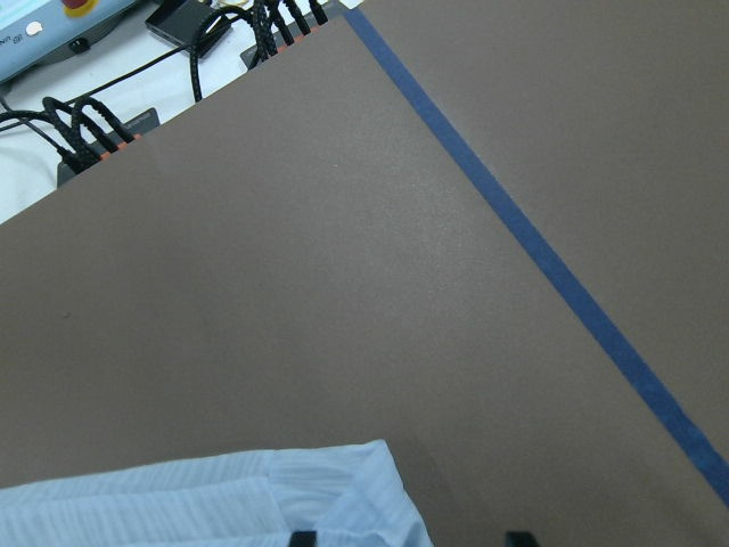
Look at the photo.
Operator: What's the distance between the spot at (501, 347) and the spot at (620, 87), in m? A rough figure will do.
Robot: approx. 0.14 metres
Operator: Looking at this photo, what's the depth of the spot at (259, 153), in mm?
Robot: approx. 288 millimetres
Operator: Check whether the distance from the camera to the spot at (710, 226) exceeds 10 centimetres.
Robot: yes
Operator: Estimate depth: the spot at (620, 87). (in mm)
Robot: approx. 258 millimetres
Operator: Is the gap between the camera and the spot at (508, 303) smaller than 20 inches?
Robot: yes
